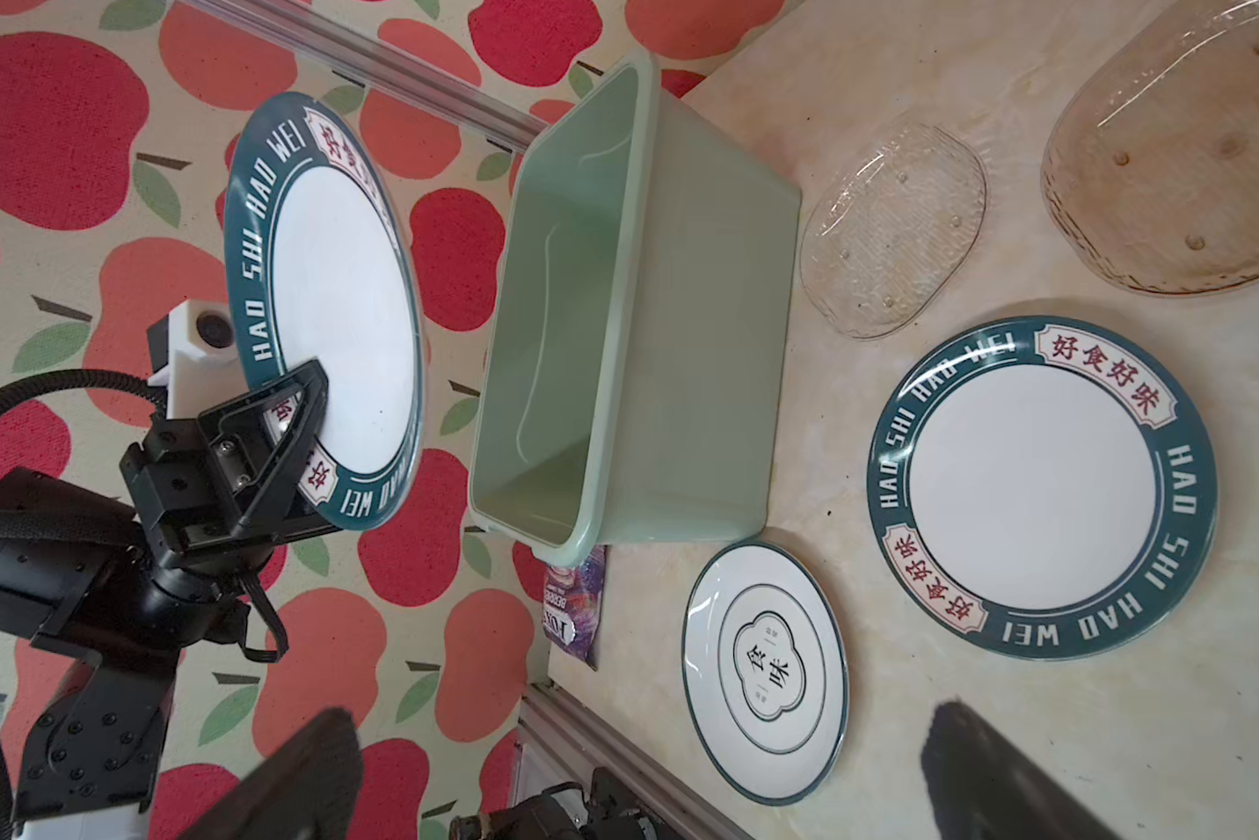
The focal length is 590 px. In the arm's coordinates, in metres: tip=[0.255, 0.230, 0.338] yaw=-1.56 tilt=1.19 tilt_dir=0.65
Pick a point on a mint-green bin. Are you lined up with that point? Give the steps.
Mint-green bin: pixel (633, 378)
Spot straight below the gripper: (1227, 671)
Error right in the picture ≈ -0.223 m
Error up in the picture ≈ 0.174 m
Picture right, in the arm's axes = (cos(yaw), sin(yaw)) = (cos(-1.56), sin(-1.56)) = (0.011, -1.000)
Picture up, in the arm's axes = (-sin(yaw), cos(yaw)) = (1.000, 0.011)
Move = error right × picture right + error up × picture up = -0.223 × (0.011, -1.000) + 0.174 × (1.000, 0.011) = (0.172, 0.225) m
Goal = tip + move = (0.255, 0.230) + (0.172, 0.225) = (0.427, 0.455) m
Distance to move = √(0.172² + 0.225²) = 0.283 m
Lined up (within 0.02 m)? 0.283 ≥ 0.02, so no
